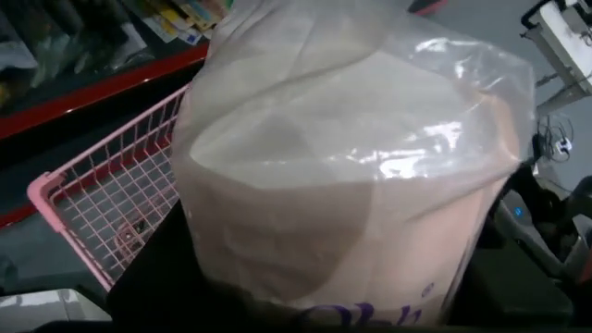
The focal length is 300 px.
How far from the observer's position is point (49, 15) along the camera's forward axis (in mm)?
629

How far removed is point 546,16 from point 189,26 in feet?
4.39

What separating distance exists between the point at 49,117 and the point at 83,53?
0.520 feet

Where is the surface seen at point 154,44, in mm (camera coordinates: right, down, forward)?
(-344, -300, 737)

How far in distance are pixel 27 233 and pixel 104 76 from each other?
1.989 feet

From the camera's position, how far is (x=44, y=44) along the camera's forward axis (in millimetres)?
604

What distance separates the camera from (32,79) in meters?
0.60

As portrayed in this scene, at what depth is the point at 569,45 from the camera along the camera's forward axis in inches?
44.48

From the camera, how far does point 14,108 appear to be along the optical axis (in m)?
0.61

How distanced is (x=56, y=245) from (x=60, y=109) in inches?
19.98

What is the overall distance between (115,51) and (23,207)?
60.5cm

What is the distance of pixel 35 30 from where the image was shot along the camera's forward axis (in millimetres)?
602

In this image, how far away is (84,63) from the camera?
2.153ft

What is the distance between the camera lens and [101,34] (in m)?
0.67

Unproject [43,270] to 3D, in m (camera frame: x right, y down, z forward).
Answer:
(-0.764, 0.314, 0.914)

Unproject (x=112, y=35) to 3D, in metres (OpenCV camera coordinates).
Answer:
(-0.412, -0.298, 0.679)

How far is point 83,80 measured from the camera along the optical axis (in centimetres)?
66.9
